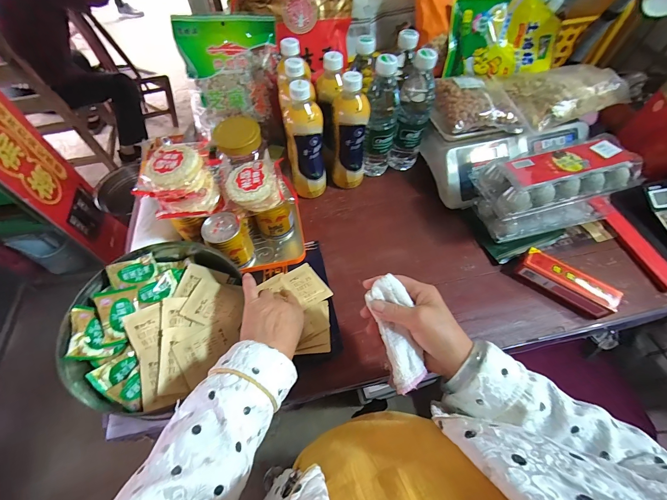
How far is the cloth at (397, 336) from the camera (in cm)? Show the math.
Edge pixels: (381, 276), (416, 387)
Physical span ≈ 12.4 cm
Span in pixels = √((416 - 381)² + (387 - 276)²) = 116 px
Focal length ≈ 300 px
Depth = focal length · physical span / span in pixels = 300 · 12.4 / 116 = 32.1 cm
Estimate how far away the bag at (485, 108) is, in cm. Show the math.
Edge pixels: (431, 118), (519, 110)
Physical span ≈ 15.8 cm
Span in pixels = √((519 - 431)² + (118 - 110)²) = 88 px
Depth = focal length · physical span / span in pixels = 300 · 15.8 / 88 = 53.9 cm
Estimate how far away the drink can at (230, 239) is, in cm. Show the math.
Edge pixels: (205, 220), (253, 254)
Physical span ≈ 9.5 cm
Span in pixels = √((253 - 205)² + (254 - 220)²) = 59 px
Depth = focal length · physical span / span in pixels = 300 · 9.5 / 59 = 48.3 cm
